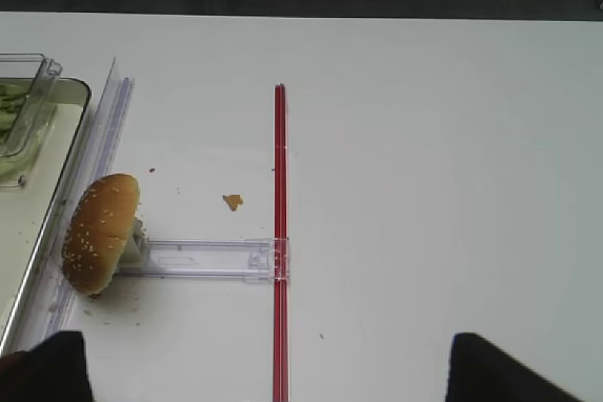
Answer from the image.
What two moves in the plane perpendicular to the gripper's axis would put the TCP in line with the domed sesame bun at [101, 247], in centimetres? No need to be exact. It's 11 cm to the left and 6 cm down in the gripper's frame.
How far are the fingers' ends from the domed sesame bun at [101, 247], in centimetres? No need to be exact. Around 24 cm, I'd say.
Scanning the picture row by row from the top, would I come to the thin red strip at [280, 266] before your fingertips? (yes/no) Yes.
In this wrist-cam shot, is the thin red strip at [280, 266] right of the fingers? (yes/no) yes
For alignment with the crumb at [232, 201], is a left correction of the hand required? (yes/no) yes
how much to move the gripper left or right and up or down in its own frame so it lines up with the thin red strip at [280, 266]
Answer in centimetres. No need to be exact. To line the gripper up with the thin red strip at [280, 266] in its own frame, it should move 1 cm to the right and 10 cm down.
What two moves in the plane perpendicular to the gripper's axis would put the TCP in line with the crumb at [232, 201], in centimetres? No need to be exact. In the gripper frame, pointing the fingers straight at the crumb at [232, 201] calls for a shift of 3 cm to the left and 7 cm down.
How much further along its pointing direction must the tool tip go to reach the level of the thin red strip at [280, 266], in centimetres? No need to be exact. Approximately 27 cm.
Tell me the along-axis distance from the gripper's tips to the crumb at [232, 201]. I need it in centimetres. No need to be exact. Estimated 33 cm.
